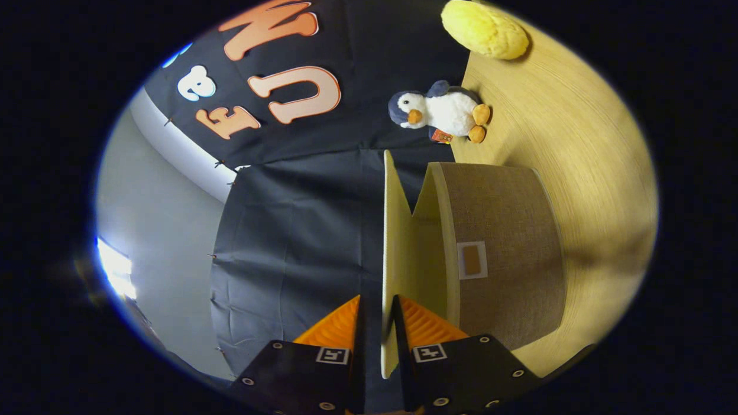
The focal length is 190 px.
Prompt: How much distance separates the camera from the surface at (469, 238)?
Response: 0.165 m

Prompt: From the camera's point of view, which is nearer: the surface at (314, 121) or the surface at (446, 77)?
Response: the surface at (446, 77)

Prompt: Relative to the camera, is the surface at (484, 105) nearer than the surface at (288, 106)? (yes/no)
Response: yes

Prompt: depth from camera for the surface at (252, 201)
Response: 1.031 m

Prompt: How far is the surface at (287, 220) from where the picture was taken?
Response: 0.917 m

